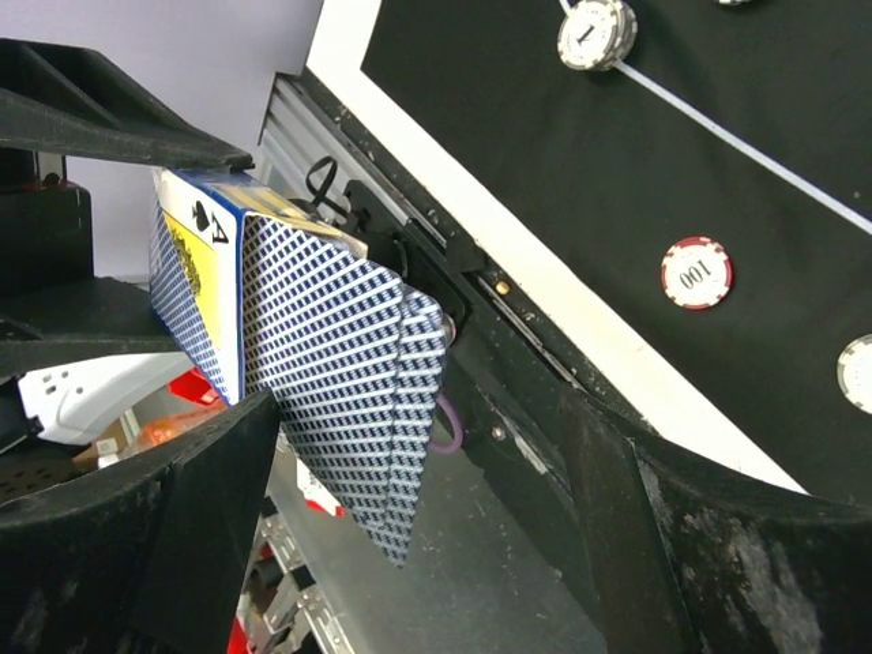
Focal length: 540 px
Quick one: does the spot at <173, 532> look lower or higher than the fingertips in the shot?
Lower.
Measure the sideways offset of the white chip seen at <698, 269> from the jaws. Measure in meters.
0.158 m to the right.
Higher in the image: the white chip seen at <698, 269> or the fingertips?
The white chip seen at <698, 269>.
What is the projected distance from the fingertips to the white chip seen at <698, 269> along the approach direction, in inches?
5.7 in.
